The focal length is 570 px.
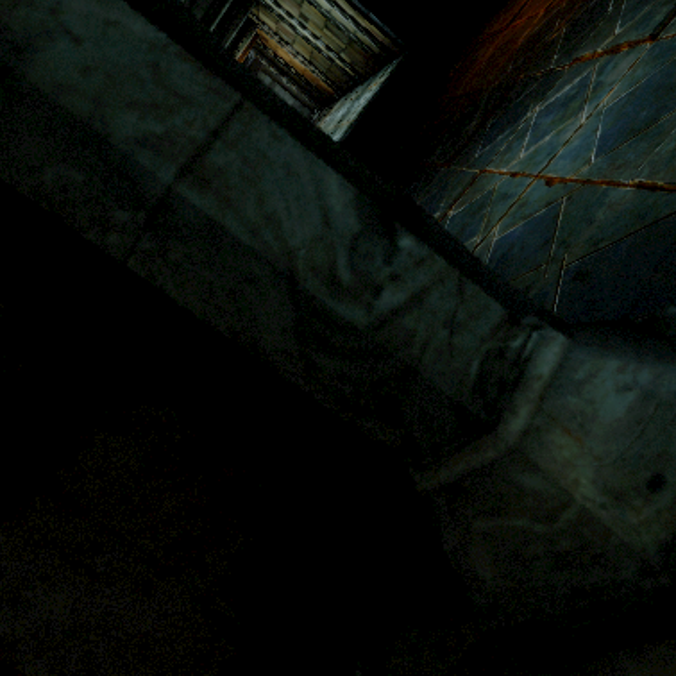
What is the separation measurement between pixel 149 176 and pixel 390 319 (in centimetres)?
24

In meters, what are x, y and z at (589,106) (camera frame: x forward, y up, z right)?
(3.68, 1.45, 1.55)

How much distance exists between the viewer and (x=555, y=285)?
2.72 metres

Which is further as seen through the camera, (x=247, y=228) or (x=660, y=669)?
(x=660, y=669)

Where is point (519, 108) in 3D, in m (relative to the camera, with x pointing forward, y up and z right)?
(4.86, 1.93, 1.49)

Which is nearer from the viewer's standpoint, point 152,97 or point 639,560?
point 152,97

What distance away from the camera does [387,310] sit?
0.52m

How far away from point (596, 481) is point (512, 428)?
0.09 m

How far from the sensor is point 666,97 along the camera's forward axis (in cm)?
299

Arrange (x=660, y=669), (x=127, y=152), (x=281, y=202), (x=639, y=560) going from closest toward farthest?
(x=127, y=152), (x=281, y=202), (x=639, y=560), (x=660, y=669)

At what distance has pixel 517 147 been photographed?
14.0 feet

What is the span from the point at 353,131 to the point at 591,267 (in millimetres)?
7519

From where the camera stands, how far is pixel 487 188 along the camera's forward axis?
4.25 meters

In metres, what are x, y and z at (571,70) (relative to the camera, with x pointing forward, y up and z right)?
(4.32, 1.98, 1.69)

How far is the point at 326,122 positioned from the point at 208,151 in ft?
60.6

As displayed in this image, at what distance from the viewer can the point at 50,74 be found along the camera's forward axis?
42cm

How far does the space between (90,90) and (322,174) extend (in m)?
0.20

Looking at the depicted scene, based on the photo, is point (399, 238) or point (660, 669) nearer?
point (399, 238)

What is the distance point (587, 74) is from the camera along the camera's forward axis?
158 inches

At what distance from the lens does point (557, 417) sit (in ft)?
1.89

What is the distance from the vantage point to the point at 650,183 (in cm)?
261

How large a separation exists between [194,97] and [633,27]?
4.23m

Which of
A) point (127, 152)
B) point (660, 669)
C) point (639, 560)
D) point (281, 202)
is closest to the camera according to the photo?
point (127, 152)
